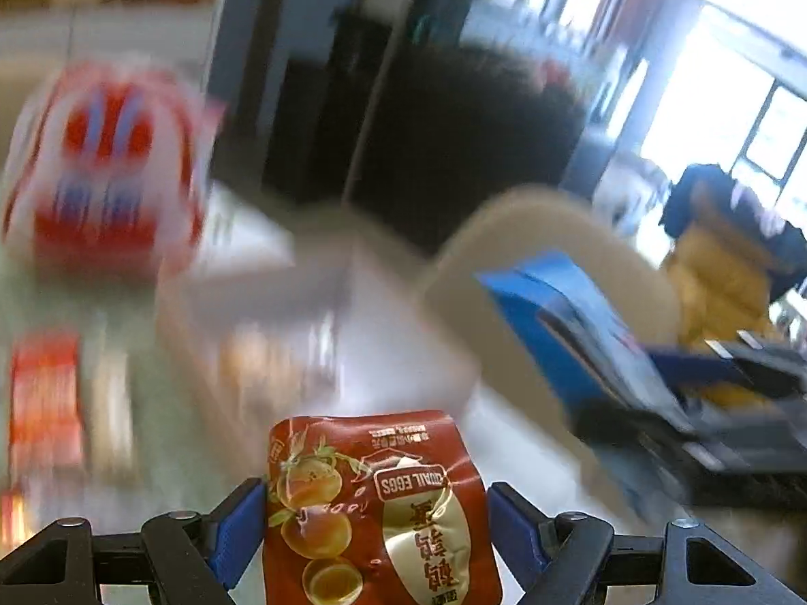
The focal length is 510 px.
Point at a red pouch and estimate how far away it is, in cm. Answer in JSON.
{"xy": [380, 512], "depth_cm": 12.9}
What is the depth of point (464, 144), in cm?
204.2
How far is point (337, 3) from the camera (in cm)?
228.3
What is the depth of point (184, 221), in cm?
45.4
